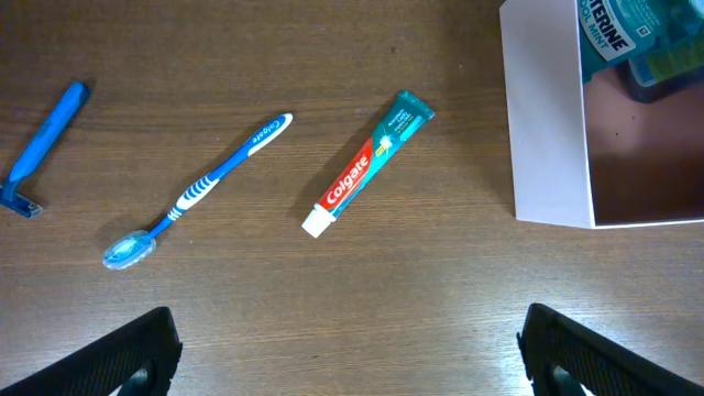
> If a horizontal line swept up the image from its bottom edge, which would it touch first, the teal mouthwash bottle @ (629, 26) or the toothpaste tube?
the toothpaste tube
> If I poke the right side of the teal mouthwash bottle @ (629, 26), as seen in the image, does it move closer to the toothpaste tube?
yes
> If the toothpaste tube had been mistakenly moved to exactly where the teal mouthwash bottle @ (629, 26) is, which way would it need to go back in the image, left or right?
left
